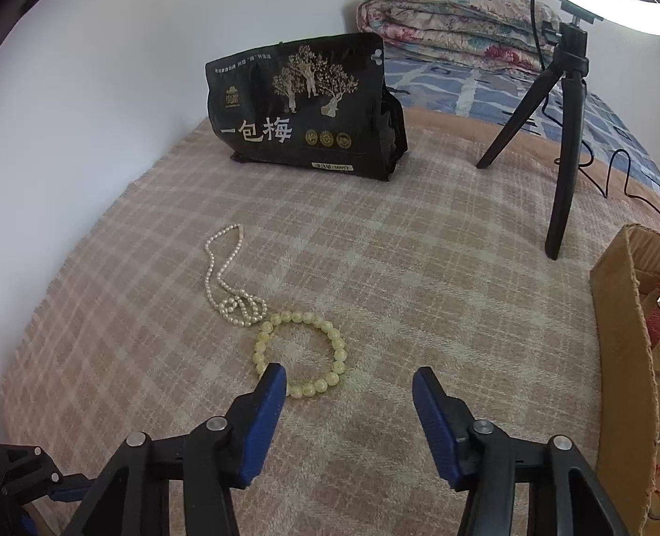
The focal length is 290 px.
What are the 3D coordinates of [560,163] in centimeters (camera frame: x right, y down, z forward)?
(18.5, -9.2, 16.6)

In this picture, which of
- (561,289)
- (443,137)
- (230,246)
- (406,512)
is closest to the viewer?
(406,512)

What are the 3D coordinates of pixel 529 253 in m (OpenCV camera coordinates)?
(0.160, -0.016, 0.191)

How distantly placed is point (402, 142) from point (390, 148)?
0.032 meters

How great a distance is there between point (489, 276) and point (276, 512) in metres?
0.205

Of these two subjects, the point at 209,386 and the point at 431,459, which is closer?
the point at 431,459

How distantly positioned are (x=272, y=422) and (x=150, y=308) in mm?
194

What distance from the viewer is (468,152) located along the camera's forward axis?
292 mm

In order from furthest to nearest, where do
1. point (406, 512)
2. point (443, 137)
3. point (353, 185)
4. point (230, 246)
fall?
1. point (443, 137)
2. point (353, 185)
3. point (230, 246)
4. point (406, 512)

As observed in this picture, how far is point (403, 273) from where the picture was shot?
7.75 inches

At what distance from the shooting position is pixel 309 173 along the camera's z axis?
0.983 feet

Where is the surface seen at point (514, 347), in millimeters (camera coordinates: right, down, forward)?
(115, 47, 147)

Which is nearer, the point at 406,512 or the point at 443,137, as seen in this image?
the point at 406,512

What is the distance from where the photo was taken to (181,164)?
397 mm

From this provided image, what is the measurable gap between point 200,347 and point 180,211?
189mm

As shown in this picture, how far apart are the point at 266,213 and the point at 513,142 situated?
13.03 inches

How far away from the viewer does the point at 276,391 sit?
9.5 centimetres

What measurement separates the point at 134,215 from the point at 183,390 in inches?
11.33

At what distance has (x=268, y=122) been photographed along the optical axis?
288 mm

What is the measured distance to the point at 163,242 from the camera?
27.2cm

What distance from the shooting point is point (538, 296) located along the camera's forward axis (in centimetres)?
16.5

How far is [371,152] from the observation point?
250mm
